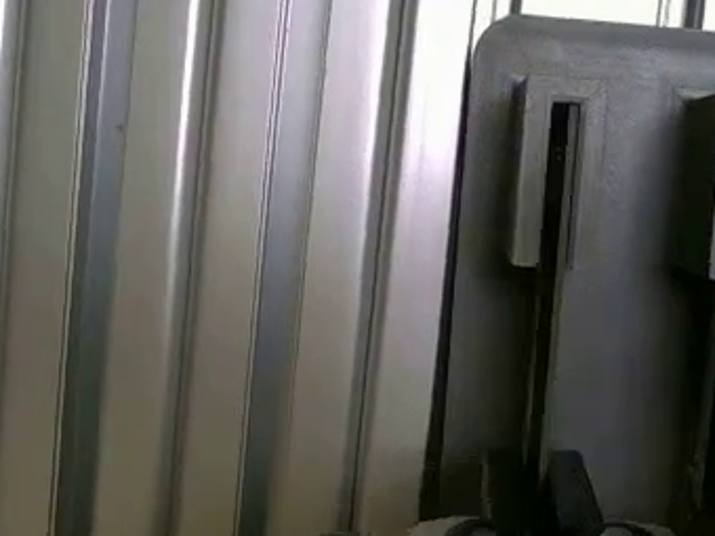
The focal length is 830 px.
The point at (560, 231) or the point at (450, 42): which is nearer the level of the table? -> The point at (450, 42) is lower.
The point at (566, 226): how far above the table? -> It's 27 mm up.
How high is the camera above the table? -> The camera is at 180 mm.
